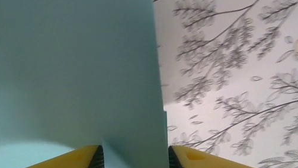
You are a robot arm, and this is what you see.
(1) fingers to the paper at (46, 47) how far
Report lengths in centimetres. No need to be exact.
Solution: 6
